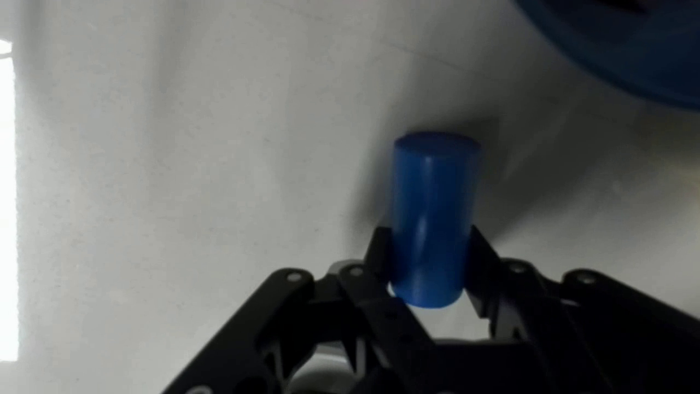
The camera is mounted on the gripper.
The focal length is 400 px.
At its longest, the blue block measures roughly 6.5 cm.
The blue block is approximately 2.9 cm in width.
